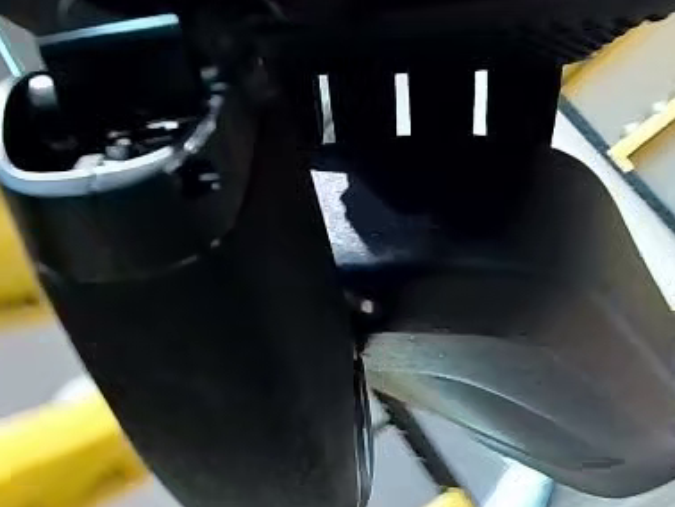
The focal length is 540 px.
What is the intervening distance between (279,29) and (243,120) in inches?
0.55

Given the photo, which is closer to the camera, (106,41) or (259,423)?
(106,41)

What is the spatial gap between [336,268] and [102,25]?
0.047m

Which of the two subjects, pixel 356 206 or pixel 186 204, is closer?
pixel 186 204

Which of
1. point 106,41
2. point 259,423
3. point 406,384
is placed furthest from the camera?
point 406,384

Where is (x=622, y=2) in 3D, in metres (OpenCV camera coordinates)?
(0.034, -0.030, 0.060)

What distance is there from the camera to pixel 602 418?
0.543ft

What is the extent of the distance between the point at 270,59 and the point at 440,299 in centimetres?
5.6

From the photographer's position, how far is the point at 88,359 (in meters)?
0.081

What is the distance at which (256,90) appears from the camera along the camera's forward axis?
2.64 inches

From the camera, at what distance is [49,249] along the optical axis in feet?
0.220

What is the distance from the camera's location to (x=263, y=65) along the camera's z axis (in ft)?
0.226

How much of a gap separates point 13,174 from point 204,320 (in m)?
0.028

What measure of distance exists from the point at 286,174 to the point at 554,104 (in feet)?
0.265

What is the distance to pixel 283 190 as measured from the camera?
0.073 metres

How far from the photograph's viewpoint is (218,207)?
0.065 m

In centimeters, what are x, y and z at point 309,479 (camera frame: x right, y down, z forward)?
(-0.5, 3.9, 9.6)

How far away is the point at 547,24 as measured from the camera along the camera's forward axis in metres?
0.066

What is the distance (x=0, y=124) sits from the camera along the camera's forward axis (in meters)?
0.065

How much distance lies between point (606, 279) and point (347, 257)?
81 mm

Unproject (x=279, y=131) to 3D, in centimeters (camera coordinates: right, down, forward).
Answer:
(-0.8, -1.7, 7.2)

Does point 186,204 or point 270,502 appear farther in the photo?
point 270,502

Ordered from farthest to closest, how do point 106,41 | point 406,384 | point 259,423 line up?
1. point 406,384
2. point 259,423
3. point 106,41
